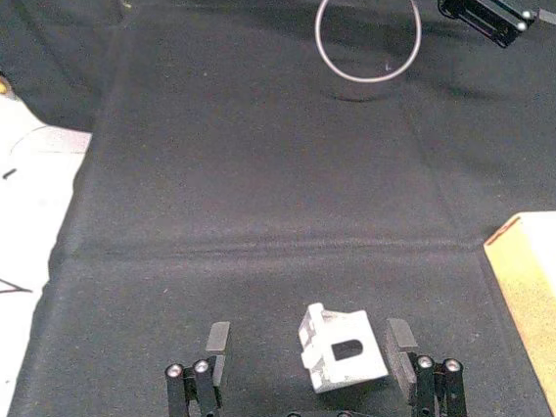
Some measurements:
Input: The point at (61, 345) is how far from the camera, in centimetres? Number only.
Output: 19.9
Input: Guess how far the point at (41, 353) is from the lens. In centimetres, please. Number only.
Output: 19.7
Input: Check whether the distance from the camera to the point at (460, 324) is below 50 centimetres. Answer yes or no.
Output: Yes
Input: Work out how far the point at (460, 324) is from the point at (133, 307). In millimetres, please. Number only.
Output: 187
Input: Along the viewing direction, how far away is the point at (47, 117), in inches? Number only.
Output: 46.2
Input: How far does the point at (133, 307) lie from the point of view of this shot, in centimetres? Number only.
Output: 21.2
